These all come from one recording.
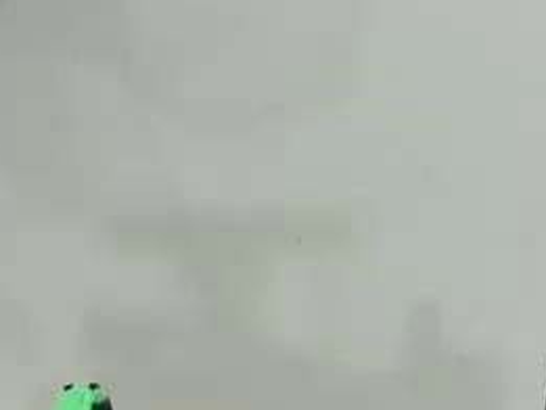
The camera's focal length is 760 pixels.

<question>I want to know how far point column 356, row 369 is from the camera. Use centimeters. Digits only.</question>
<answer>24</answer>
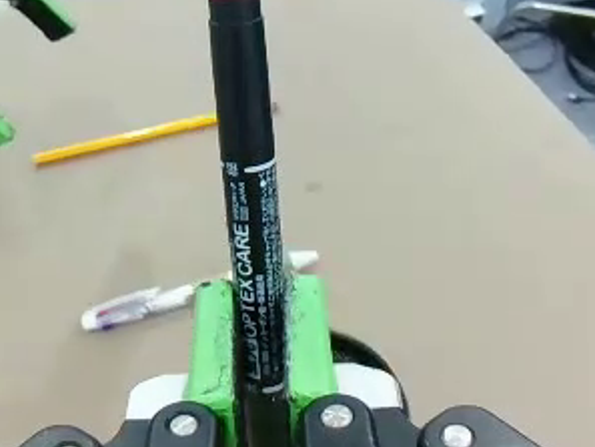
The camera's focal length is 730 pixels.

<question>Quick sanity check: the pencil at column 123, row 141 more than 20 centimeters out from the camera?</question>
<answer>Yes</answer>
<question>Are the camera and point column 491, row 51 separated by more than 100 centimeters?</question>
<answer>No</answer>
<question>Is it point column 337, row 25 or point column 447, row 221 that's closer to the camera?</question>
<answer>point column 447, row 221</answer>
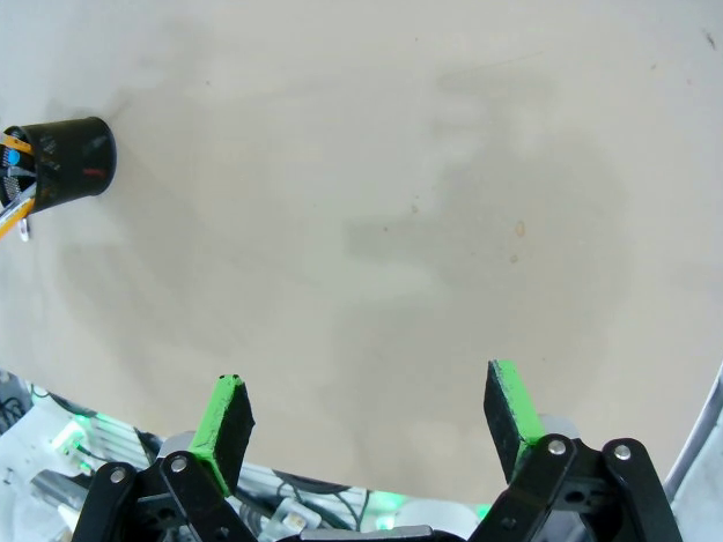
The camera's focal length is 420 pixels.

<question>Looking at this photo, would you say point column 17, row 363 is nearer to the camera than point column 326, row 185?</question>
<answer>No</answer>
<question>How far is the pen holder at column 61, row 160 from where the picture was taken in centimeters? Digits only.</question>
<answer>28</answer>
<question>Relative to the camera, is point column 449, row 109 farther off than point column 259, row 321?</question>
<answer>No</answer>
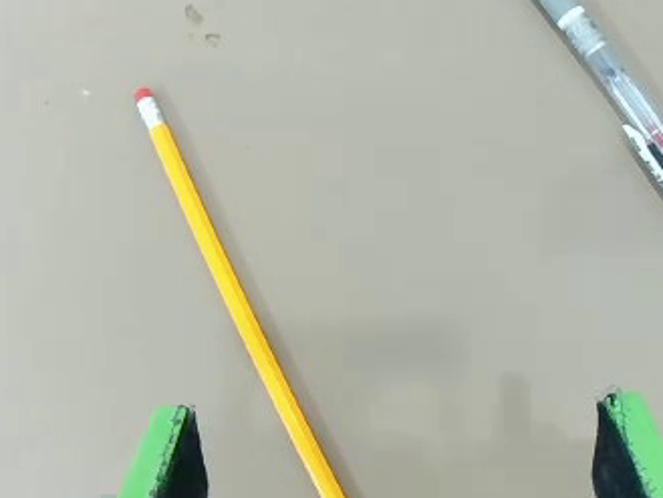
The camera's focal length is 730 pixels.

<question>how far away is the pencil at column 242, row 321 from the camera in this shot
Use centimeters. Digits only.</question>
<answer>25</answer>
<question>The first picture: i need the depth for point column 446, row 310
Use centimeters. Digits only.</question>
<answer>25</answer>
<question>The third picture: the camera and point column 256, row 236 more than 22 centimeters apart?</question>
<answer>Yes</answer>
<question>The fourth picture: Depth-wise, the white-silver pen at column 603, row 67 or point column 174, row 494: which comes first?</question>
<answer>point column 174, row 494</answer>
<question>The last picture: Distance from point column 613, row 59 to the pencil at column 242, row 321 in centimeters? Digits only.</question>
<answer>16</answer>
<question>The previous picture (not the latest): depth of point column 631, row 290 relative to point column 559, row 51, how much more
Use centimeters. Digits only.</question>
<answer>4</answer>
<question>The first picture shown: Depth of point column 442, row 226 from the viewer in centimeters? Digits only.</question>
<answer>25</answer>
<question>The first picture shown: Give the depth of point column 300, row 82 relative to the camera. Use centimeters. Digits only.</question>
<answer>25</answer>
